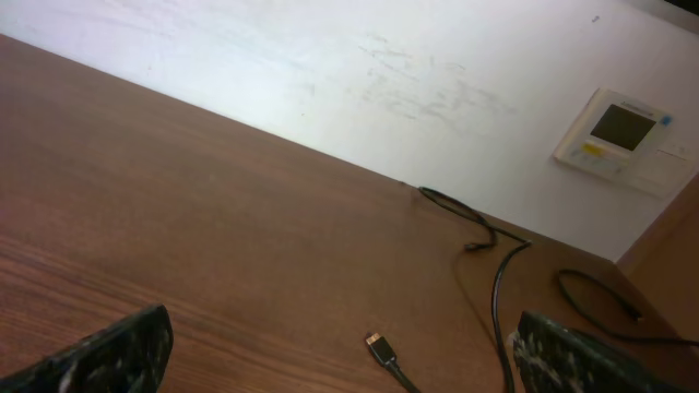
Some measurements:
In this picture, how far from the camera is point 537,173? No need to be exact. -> 24 inches
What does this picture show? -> A brown wooden surface with black cables lying on it, next to a white wall with a small panel mounted on it.
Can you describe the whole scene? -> A brown wood-grain surface fills most of the view, with black cables lying on its right side and one connector end near the bottom center. Behind it is a scuffed white wall with a white panel that has a dark screen. Dark gripper fingers poke in at the bottom left and bottom right.
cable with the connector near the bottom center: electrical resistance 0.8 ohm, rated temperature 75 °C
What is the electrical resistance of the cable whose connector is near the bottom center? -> 0.8 ohm
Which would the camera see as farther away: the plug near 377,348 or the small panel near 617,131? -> The small panel
